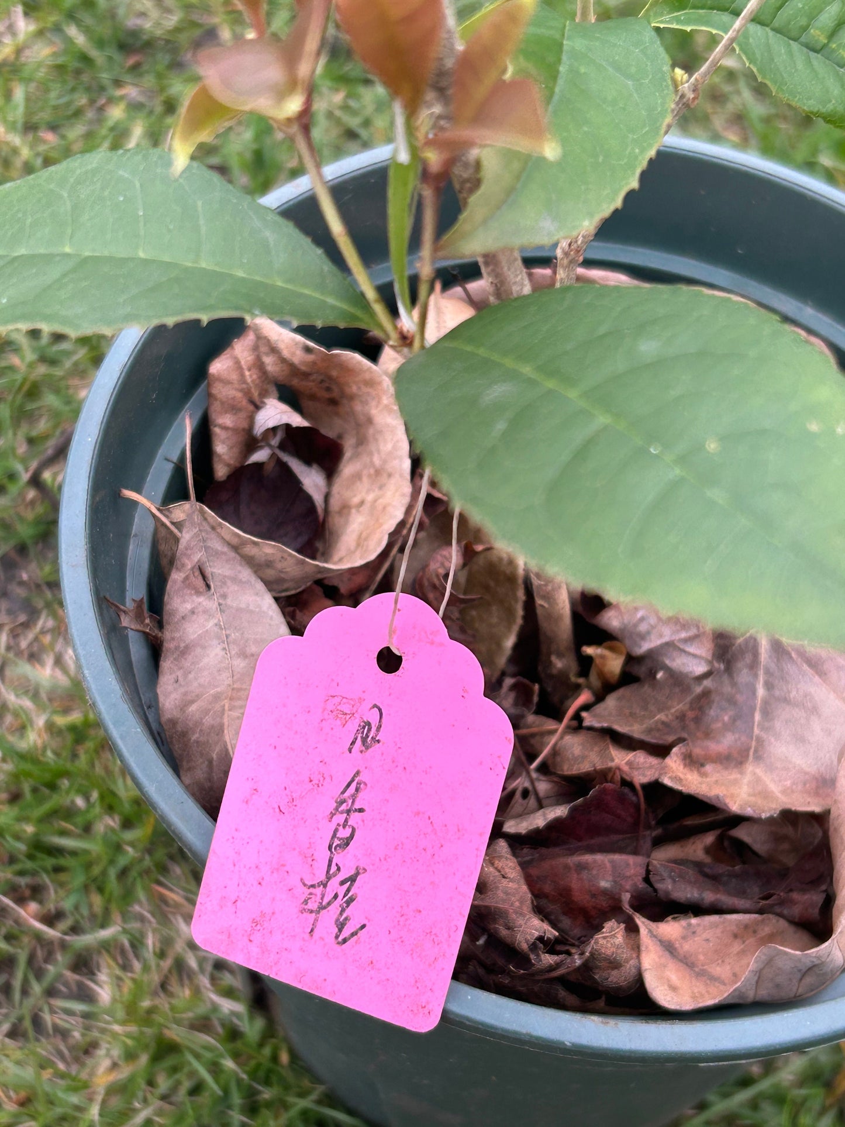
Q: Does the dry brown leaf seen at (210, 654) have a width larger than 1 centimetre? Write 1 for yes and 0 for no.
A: 1
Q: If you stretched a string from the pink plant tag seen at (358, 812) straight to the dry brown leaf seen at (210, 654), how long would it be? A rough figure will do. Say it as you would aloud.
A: five centimetres
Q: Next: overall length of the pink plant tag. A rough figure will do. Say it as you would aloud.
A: seven centimetres
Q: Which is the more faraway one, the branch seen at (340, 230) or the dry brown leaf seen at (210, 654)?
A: the dry brown leaf
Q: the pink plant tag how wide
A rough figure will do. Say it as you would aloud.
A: five centimetres
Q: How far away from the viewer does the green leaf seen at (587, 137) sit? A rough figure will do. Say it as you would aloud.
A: twenty-four centimetres
